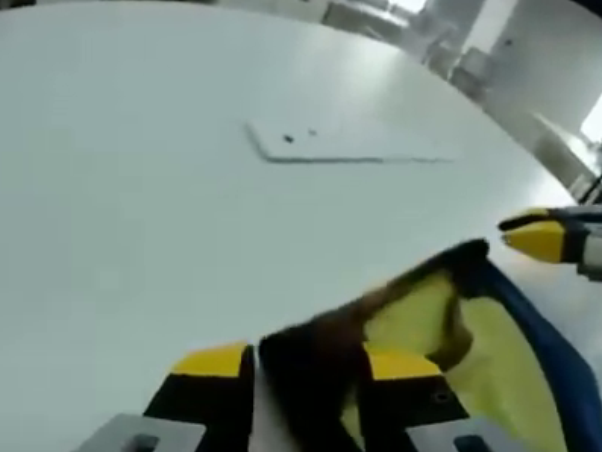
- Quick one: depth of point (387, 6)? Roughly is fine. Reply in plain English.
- Depth: 148 inches.
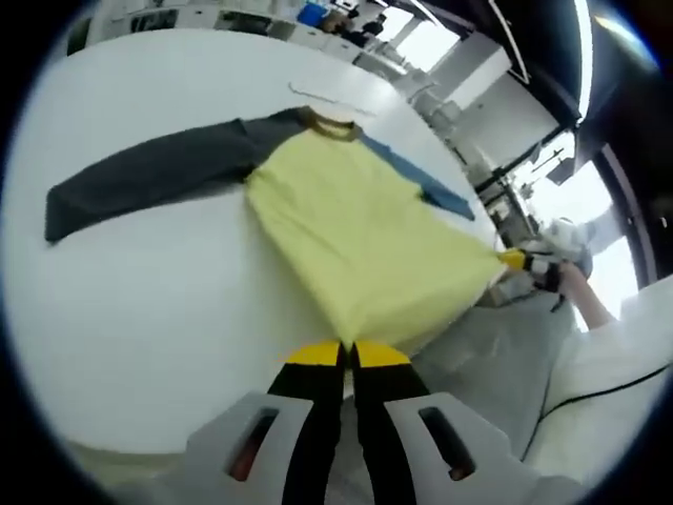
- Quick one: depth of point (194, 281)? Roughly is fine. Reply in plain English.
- Depth: 7 inches.
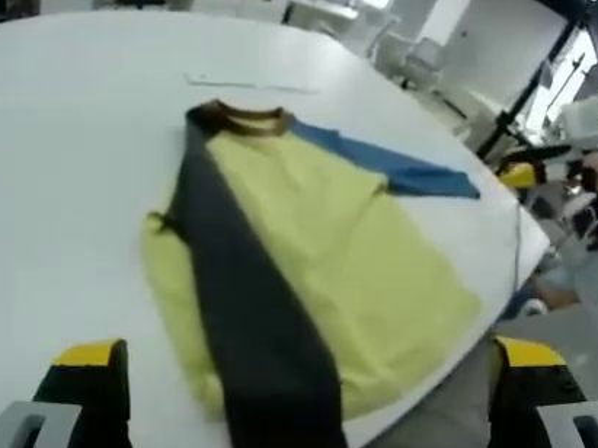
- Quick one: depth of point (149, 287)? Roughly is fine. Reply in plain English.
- Depth: 9 inches.
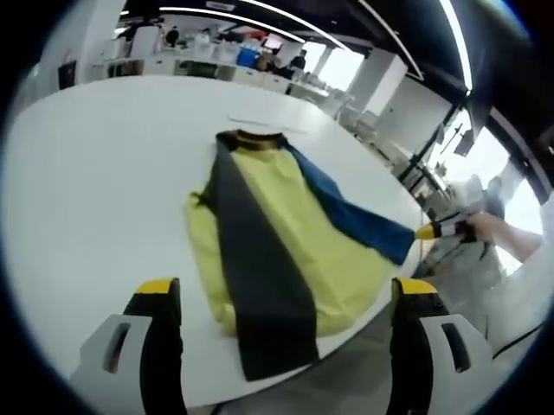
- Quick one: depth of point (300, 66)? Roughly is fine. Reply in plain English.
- Depth: 145 inches.
